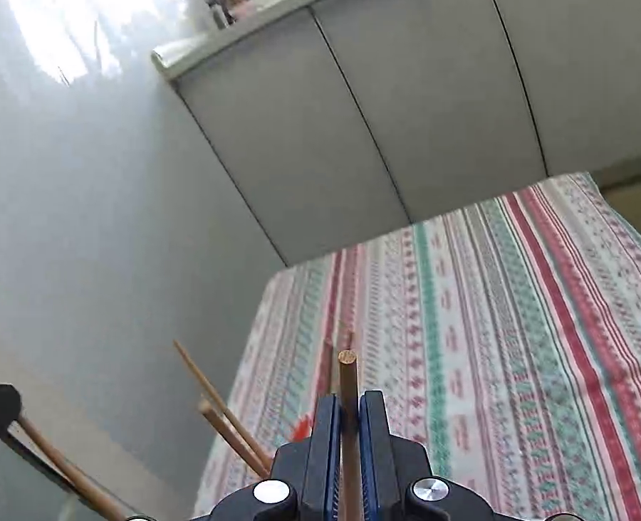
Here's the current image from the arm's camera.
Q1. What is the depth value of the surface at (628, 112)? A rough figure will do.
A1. 91 centimeters.

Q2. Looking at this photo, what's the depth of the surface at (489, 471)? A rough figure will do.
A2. 35 centimeters.

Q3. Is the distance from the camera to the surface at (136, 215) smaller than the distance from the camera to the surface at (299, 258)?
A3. Yes.

